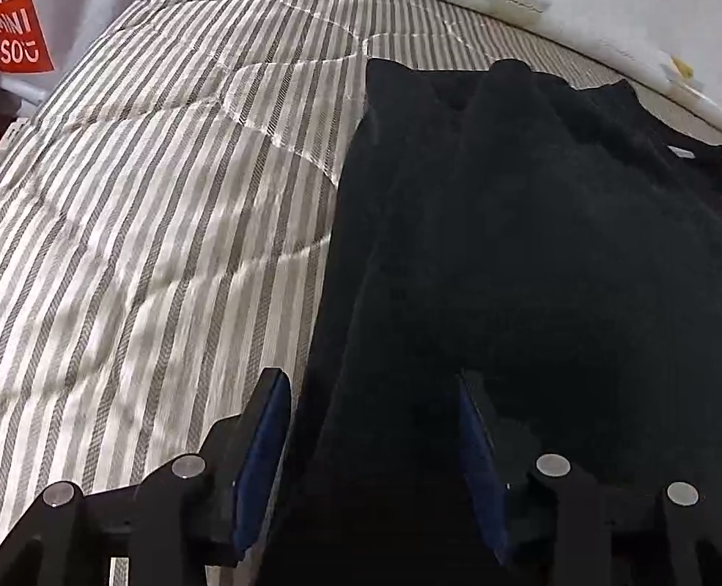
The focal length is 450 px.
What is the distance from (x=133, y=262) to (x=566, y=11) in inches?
17.29

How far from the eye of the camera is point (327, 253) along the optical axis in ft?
0.572

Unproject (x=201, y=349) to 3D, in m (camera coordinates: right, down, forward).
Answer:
(-0.053, 0.019, 0.142)

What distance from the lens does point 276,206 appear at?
18.1 cm

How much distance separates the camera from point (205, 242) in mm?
163

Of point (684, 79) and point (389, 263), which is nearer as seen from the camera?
point (389, 263)

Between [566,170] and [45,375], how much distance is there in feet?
0.806

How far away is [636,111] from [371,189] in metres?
0.244

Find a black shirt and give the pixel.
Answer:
[561, 270]

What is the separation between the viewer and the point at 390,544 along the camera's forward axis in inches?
4.62

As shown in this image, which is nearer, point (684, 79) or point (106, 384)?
point (106, 384)

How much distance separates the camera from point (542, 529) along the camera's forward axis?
0.067m

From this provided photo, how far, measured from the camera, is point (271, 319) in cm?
15.5

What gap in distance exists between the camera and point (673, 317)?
0.589ft

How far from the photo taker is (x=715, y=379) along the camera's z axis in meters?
0.168

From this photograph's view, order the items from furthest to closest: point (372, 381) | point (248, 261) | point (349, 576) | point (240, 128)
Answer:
1. point (240, 128)
2. point (248, 261)
3. point (372, 381)
4. point (349, 576)

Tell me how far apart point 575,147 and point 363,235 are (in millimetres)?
146

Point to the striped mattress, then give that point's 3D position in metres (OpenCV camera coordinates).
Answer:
[121, 234], at (-0.093, -0.021, 0.155)

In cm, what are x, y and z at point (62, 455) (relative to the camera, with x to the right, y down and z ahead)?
(-9.2, 5.3, 11.0)
